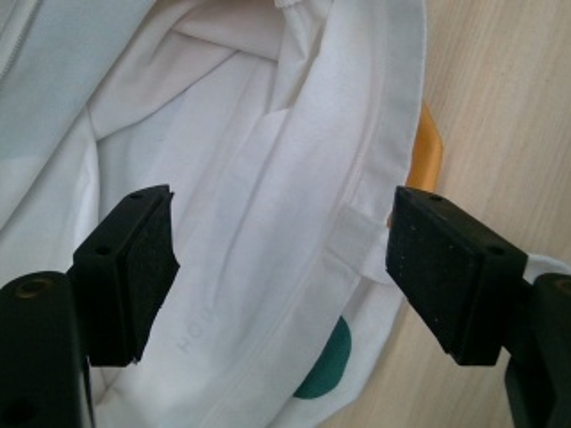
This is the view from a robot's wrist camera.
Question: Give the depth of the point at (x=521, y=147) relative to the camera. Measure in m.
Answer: 0.213 m, roughly.

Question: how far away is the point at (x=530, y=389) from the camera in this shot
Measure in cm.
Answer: Maybe 6.6 cm.

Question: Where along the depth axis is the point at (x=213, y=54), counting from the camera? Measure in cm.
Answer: The camera is 22.2 cm from the point at (x=213, y=54).

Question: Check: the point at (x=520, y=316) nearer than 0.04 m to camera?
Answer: No

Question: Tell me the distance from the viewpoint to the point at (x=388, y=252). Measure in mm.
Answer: Maybe 114 mm.

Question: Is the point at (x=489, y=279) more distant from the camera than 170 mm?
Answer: No

